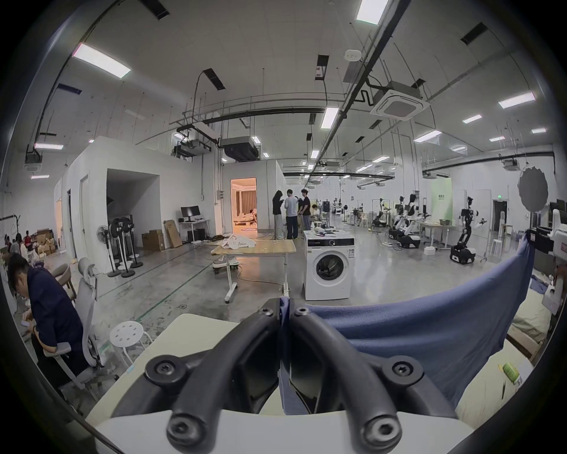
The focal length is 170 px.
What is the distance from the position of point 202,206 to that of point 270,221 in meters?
2.867

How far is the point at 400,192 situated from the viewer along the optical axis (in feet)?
19.183

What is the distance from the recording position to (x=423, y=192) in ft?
17.634

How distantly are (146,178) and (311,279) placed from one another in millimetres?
5633

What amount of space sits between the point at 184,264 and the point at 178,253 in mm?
1087

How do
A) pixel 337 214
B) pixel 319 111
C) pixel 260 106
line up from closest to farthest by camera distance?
1. pixel 319 111
2. pixel 260 106
3. pixel 337 214

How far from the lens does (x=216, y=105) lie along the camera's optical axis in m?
4.816

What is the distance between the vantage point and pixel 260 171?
663.3cm

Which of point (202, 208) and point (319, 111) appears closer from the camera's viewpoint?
point (319, 111)

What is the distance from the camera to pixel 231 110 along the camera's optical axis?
5226mm

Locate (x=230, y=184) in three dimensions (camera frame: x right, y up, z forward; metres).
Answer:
(-2.294, 1.836, 6.767)

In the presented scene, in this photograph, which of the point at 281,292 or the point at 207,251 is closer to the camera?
the point at 281,292

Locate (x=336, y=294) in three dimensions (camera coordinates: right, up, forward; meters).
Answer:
(0.683, -0.865, 1.987)

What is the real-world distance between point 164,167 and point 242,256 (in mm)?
4696

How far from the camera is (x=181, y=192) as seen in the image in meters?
5.232

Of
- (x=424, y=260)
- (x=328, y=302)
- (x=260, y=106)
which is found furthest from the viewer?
(x=260, y=106)

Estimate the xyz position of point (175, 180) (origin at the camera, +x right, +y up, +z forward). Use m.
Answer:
(-3.750, 1.627, 4.854)

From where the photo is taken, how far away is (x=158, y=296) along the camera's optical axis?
6.278 feet

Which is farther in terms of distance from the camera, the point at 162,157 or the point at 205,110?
the point at 205,110

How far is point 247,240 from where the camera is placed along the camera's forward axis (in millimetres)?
2101

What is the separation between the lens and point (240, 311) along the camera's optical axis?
1.802m

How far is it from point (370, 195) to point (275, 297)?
22.919 ft

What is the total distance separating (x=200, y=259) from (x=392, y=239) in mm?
6141
